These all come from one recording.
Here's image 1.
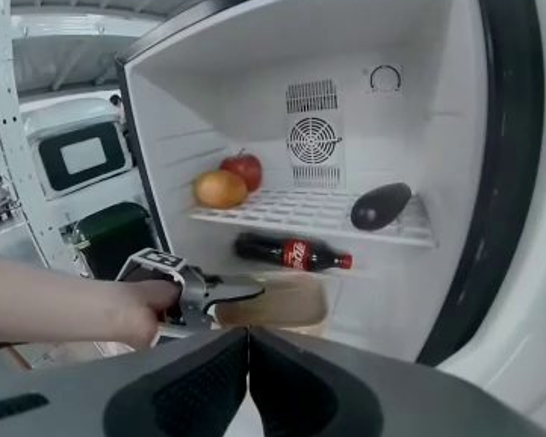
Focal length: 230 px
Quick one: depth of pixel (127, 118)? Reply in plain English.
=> The depth of pixel (127, 118) is 10.6 inches.
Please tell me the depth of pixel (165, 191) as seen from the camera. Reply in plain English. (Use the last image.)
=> The distance from the camera to pixel (165, 191) comes out to 12.7 inches.
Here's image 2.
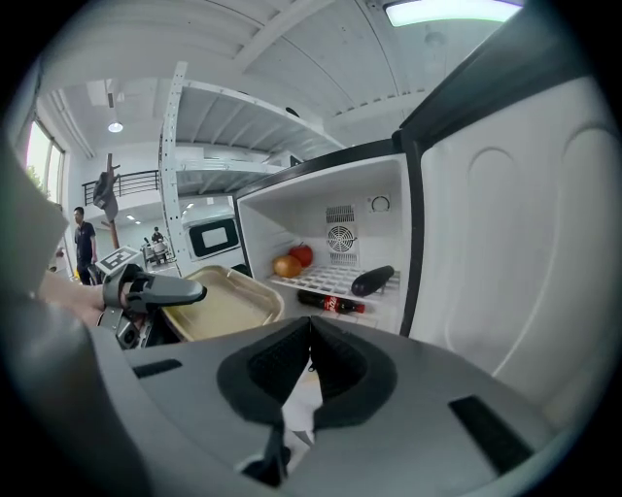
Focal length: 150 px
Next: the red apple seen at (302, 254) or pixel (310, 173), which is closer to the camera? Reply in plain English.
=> When the red apple seen at (302, 254) and pixel (310, 173) are compared by distance to the camera, the closer is pixel (310, 173).
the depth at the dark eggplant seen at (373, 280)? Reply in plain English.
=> From the viewpoint of this photo, the dark eggplant seen at (373, 280) is 10.8 inches away.
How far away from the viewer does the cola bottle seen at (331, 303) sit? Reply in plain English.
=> The camera depth at the cola bottle seen at (331, 303) is 18.0 inches.
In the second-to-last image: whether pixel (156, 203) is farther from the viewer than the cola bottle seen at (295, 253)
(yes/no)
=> no
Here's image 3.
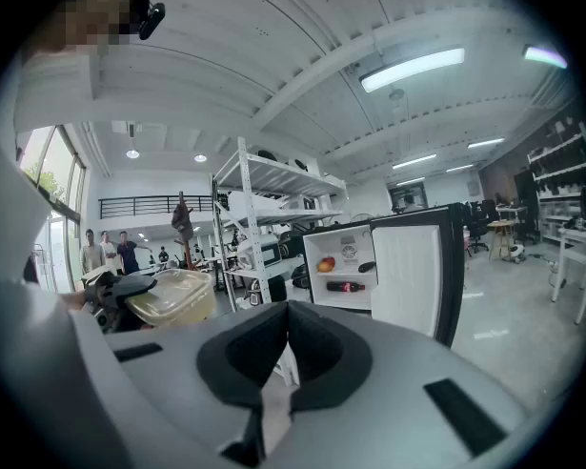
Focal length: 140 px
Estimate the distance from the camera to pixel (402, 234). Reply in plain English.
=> Relative to the camera, pixel (402, 234) sits at a depth of 13.4 inches.
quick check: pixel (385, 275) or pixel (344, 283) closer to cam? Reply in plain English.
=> Looking at pixel (385, 275) and pixel (344, 283), what sits nearer the lens is pixel (385, 275).
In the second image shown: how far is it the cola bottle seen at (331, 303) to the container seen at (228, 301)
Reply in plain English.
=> Measured point to point, the cola bottle seen at (331, 303) and the container seen at (228, 301) are 13.7 inches apart.
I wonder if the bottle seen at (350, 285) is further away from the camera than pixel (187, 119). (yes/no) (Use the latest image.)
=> no
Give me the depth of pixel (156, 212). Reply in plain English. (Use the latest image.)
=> The distance between the lens and pixel (156, 212) is 172.1 inches.
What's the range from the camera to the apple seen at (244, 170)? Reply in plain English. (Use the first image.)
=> Looking through the camera, the apple seen at (244, 170) is about 15.4 inches away.
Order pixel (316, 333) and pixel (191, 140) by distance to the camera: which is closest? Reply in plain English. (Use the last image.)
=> Looking at pixel (316, 333) and pixel (191, 140), what sits nearer the lens is pixel (316, 333).
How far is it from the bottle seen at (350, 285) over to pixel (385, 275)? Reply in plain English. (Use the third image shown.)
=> The direct distance between the bottle seen at (350, 285) and pixel (385, 275) works out to 15.1 inches.
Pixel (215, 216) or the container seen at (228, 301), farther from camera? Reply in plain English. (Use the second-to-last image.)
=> Between the container seen at (228, 301) and pixel (215, 216), the one that lies farther from the camera is pixel (215, 216).
